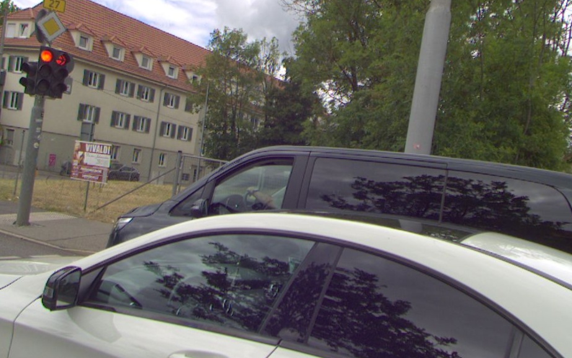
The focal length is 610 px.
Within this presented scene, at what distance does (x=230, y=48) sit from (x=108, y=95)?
51.8 ft

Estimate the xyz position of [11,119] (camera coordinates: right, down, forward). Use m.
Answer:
(-22.49, -4.67, 49.42)

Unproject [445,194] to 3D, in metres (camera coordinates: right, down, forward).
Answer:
(1.19, 0.11, 4.60)

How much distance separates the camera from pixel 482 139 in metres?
11.4

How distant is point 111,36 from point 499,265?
57.4 meters

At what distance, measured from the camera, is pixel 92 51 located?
2072 inches

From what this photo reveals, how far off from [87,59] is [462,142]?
45.9 m

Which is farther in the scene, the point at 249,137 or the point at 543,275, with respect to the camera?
the point at 249,137

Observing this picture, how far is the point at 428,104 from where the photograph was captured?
375 inches

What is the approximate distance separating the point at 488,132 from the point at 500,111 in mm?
840

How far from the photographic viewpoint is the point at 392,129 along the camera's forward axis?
11.1 meters

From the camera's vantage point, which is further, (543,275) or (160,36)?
(160,36)

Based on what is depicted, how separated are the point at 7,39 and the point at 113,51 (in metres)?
8.76

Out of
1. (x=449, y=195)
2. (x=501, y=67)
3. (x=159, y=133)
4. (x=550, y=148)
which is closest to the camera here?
(x=449, y=195)

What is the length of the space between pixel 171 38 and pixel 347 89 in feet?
139

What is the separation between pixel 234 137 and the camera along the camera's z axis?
4320 cm

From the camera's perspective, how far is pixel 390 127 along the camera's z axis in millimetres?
11798

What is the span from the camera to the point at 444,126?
10.6 meters

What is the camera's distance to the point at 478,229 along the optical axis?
2199 millimetres

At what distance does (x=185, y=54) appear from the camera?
222 feet

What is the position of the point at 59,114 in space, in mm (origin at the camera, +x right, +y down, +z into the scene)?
(-18519, -5081, 49557)

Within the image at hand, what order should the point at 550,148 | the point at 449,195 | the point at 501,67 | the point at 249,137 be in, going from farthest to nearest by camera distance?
the point at 249,137, the point at 550,148, the point at 501,67, the point at 449,195

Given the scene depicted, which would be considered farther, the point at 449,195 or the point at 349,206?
the point at 449,195
